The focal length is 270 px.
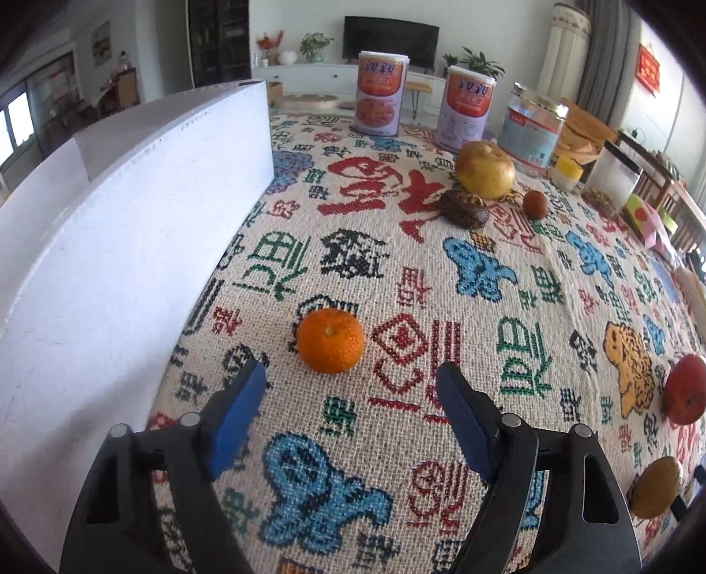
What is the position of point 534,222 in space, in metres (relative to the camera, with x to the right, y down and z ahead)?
(0.193, -0.073, 0.231)

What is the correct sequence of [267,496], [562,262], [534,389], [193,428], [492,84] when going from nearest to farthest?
1. [193,428]
2. [267,496]
3. [534,389]
4. [562,262]
5. [492,84]

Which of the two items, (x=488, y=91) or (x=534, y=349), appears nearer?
(x=534, y=349)

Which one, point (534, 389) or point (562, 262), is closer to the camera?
point (534, 389)

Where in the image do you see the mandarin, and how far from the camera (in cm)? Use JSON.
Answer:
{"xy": [330, 340], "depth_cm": 12.0}

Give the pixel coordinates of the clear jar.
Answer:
(532,128)

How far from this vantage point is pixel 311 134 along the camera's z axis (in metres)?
0.317

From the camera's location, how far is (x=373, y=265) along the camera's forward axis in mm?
178

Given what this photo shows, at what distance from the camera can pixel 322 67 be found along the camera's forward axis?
191.0 centimetres

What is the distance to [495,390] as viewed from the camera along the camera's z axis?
12.8cm

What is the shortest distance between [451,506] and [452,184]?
0.276 metres

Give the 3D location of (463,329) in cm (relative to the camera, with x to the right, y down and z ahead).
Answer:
(6.8, 2.2, 15.2)

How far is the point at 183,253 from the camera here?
5.10 inches

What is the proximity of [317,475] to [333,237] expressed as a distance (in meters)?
0.151

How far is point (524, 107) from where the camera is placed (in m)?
0.248

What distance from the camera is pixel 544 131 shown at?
24.9cm

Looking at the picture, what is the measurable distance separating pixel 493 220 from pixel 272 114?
395mm

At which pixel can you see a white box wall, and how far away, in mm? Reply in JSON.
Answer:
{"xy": [133, 221], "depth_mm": 86}

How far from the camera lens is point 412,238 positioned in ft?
0.650

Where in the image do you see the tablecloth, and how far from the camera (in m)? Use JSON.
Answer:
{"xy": [397, 274], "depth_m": 0.175}

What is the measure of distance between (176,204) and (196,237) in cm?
2.8
